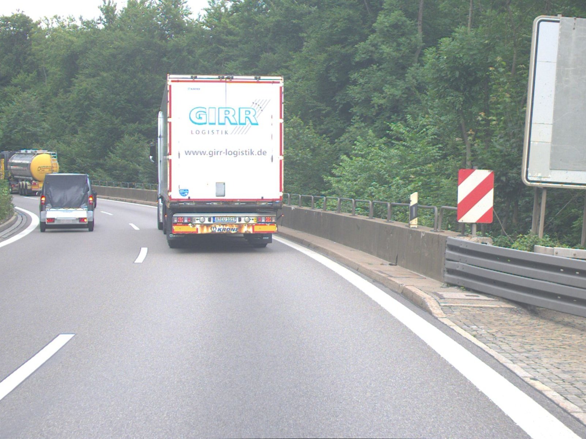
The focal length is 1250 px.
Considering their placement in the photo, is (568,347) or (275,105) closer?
(568,347)

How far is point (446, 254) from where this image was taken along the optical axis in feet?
61.4

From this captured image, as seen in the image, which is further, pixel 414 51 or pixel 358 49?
pixel 358 49

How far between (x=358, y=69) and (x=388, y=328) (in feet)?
189

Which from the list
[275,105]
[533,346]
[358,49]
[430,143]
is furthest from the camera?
[358,49]

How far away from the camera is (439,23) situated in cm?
6574

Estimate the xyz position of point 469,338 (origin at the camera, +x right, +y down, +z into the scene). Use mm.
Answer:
(1839, 1226, 13020)

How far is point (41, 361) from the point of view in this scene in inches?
440

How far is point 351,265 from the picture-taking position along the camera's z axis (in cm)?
2409

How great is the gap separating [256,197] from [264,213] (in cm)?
49

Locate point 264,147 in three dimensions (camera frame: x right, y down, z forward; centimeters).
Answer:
(-60, -153, 2696)

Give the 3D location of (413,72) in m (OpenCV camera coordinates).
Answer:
(5.98, -7.27, 62.25)

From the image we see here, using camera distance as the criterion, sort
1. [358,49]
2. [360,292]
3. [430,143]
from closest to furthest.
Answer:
[360,292] < [430,143] < [358,49]

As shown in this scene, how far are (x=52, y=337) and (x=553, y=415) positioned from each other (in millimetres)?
6128

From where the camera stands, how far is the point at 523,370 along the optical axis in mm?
10822

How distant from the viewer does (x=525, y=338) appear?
12.9m

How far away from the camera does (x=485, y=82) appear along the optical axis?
3474 cm

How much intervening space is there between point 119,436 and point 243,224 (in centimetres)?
1933

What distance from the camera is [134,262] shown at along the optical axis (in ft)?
82.5

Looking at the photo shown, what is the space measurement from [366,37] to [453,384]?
56.6 m

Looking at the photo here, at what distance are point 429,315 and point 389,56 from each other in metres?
47.7

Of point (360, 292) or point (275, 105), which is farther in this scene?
point (275, 105)

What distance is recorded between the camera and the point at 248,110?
26872 millimetres
